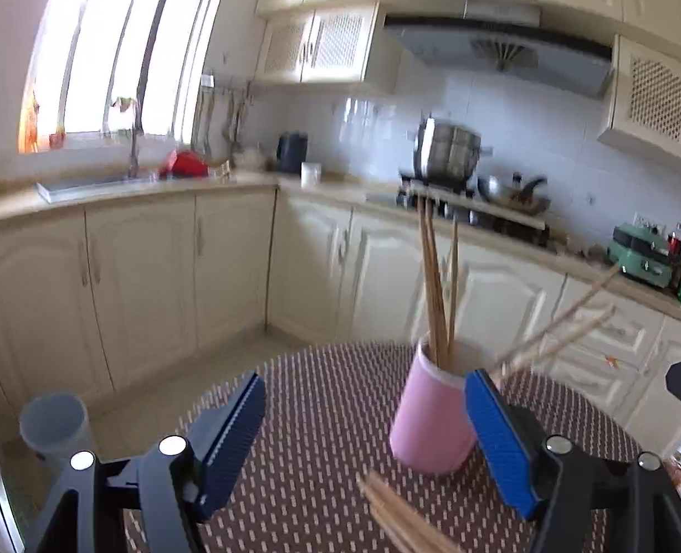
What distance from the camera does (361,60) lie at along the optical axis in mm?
1559

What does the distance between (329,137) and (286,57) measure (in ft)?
2.009

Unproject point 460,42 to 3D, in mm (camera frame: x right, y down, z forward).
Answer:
(540, -1114, 1259)

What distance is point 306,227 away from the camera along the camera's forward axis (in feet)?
5.333

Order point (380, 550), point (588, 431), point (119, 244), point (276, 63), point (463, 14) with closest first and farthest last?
point (380, 550) < point (588, 431) < point (119, 244) < point (463, 14) < point (276, 63)

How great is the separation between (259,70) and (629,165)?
90.39 inches

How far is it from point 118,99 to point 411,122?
5.235 ft

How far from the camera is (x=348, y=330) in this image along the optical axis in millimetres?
1628

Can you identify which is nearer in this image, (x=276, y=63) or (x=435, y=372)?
(x=435, y=372)

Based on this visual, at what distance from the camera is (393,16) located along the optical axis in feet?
4.213

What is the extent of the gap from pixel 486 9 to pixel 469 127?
68.1cm

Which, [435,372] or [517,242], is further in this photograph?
[517,242]

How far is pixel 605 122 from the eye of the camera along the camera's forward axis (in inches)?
43.65

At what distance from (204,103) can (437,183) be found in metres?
1.456

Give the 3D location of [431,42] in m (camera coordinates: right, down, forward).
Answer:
(0.424, -1.165, 1.350)

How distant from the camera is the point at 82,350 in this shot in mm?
1021

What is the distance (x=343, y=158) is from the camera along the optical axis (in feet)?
6.739

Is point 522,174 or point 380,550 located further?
point 522,174

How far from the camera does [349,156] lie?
203.3cm

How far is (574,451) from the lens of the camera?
0.063 metres

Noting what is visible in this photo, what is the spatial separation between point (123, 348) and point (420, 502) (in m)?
1.348

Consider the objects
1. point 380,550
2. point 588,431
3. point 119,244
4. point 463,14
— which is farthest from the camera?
point 463,14

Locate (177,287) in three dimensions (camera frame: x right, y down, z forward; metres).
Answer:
(-0.716, 0.044, 1.376)
